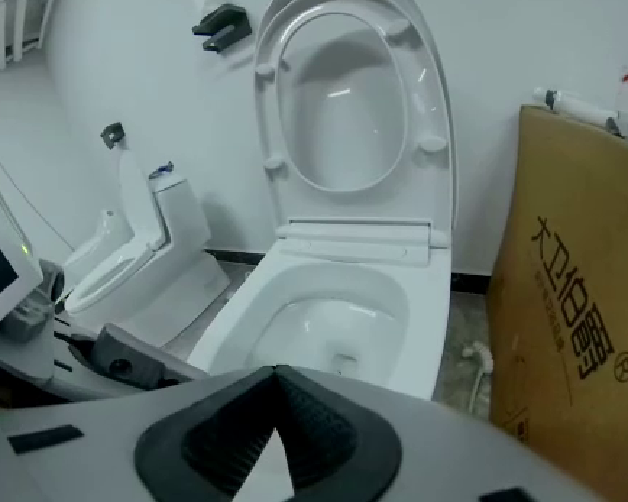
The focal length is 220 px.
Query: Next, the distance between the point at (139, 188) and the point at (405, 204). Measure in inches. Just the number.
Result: 38.5
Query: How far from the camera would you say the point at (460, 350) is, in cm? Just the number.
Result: 64.1
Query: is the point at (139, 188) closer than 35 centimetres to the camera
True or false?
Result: False
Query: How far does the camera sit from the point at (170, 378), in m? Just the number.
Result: 0.096
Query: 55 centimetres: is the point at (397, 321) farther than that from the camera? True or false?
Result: False
